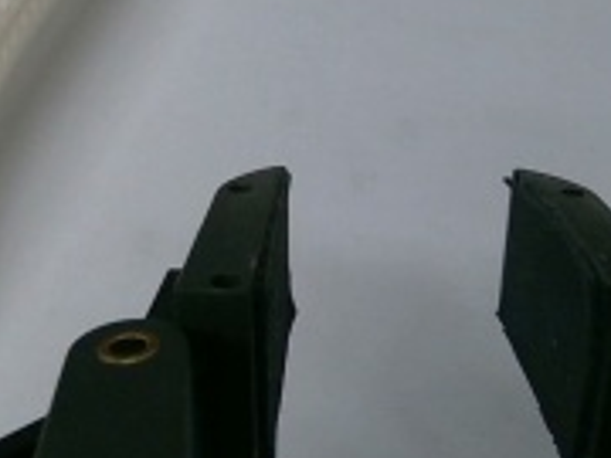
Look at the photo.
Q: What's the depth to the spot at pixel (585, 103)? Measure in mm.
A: 187 mm
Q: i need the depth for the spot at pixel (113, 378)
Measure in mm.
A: 68 mm
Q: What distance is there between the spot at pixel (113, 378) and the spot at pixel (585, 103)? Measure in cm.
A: 15.6 cm
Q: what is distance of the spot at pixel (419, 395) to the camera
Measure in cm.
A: 15.4 cm
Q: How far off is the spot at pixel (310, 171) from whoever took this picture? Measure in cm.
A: 19.3 cm
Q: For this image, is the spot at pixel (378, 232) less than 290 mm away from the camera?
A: yes
